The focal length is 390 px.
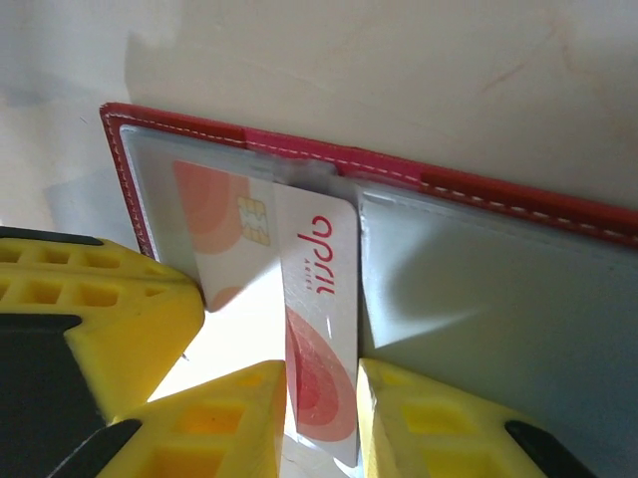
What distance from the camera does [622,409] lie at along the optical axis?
63 mm

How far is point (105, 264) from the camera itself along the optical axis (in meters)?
0.121

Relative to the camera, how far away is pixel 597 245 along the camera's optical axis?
0.055 m

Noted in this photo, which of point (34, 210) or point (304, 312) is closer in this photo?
point (304, 312)

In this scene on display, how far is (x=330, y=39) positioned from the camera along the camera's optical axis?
0.222ft

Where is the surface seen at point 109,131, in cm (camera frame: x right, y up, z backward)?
(-6.5, 3.3, -12.1)

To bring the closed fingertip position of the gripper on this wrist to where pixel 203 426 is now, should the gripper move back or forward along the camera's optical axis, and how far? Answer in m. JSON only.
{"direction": "back", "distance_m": 0.021}

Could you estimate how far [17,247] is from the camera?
112 mm

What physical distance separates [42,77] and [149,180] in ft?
0.247

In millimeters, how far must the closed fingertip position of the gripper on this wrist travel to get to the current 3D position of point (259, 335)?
28

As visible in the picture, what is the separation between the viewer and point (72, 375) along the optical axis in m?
0.090

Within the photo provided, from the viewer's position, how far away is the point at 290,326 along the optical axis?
0.332ft

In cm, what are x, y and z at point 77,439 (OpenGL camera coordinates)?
(-6.0, -5.0, -9.7)

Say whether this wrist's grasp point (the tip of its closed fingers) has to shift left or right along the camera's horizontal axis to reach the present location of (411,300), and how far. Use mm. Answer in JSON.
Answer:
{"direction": "right", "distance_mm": 17}

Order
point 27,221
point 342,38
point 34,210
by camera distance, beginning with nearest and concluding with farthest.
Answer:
point 342,38
point 34,210
point 27,221

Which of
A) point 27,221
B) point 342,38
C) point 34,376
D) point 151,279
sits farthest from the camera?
point 27,221

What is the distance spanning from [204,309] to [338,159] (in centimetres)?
7.6

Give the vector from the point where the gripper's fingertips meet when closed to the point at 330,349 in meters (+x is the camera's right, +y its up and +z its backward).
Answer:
(0.002, 0.007, -0.002)

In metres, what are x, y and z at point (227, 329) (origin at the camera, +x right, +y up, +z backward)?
(-0.028, -0.029, -0.125)

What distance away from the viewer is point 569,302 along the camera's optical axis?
60mm

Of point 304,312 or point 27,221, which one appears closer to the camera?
point 304,312

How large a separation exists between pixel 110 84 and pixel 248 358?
0.095 metres

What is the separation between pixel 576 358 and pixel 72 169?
0.185m

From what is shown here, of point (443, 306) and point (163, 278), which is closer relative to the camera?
point (443, 306)

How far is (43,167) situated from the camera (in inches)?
7.38

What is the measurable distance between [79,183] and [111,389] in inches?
4.22

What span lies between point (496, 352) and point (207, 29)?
88 millimetres
